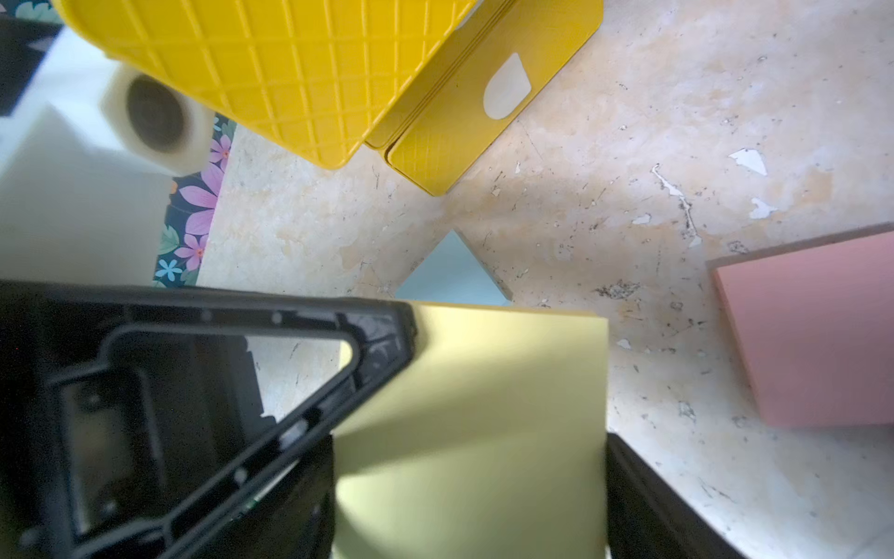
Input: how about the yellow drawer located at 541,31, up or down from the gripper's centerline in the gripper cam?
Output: I'd say up.
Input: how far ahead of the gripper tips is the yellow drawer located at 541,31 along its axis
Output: 19.4 cm in the pointing direction.
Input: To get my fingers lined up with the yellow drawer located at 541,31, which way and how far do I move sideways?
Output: 5.2 cm to the right to line up with the yellow drawer located at 541,31.
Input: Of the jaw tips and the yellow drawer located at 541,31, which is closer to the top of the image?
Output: The yellow drawer located at 541,31 is nearer the top of the image than the jaw tips.
